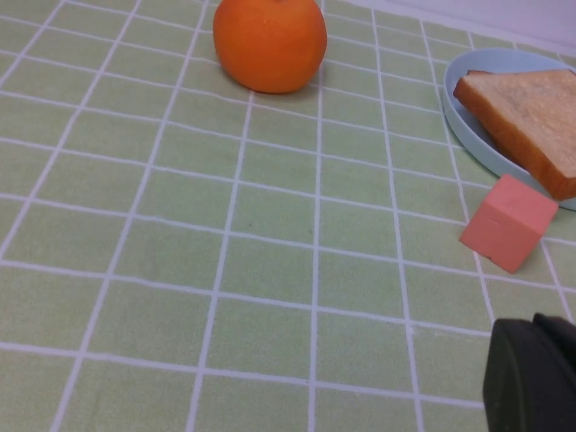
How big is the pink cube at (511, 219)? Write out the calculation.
Real size ≈ 4.6 cm
Edge pixels: (487, 257), (532, 188)
Apparent size = √((532 - 487)² + (257 - 188)²) = 82 px
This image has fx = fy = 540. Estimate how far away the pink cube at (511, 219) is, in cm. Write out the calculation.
Distance from the camera = focal length × real size / apparent size = 540 × 4.6 / 82 = 30.3 cm
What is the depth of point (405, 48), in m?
0.46
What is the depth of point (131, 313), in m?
0.23
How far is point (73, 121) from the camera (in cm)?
30.3
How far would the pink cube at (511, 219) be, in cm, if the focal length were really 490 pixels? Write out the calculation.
Distance from the camera = focal length × real size / apparent size = 490 × 4.6 / 82 = 27.5 cm
